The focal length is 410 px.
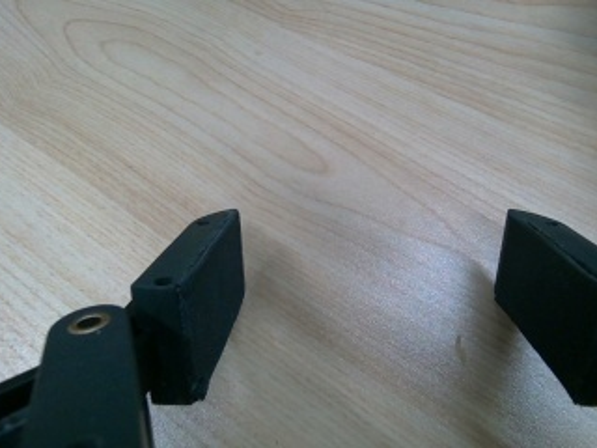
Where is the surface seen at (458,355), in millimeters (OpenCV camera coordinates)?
(42, 35, 103)

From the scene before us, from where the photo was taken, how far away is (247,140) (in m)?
0.138

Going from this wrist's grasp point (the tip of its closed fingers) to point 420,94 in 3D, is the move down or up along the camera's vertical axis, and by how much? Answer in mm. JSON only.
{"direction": "up", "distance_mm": 53}

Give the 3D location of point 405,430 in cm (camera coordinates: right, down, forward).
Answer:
(2.6, 5.0, 9.6)

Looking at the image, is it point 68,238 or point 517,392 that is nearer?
point 517,392

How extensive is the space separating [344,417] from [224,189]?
0.251ft

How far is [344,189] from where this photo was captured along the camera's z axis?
0.126 m

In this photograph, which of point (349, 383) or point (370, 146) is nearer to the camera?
point (349, 383)

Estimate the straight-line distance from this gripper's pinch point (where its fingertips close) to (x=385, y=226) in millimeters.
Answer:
11

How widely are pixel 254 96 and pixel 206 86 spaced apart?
0.022 metres

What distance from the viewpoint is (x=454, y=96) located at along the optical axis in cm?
13.9

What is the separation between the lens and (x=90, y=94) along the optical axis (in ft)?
0.527

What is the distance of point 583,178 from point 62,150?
174mm

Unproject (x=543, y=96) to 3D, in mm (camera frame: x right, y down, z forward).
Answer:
(87, -45, 136)

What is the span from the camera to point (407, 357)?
104 mm

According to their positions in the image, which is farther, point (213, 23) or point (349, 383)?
point (213, 23)

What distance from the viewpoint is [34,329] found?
0.119 m

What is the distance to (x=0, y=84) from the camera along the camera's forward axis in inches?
6.59

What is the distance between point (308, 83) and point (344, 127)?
25 millimetres

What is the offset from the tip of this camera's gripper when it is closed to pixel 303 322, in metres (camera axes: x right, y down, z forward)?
(-0.018, 0.020, 0.001)

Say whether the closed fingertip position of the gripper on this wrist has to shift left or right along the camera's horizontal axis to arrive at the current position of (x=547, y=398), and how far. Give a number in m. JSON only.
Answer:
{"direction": "right", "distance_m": 0.043}

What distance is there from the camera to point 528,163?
123mm

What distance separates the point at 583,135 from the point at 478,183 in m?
0.043

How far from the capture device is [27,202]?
0.140 m
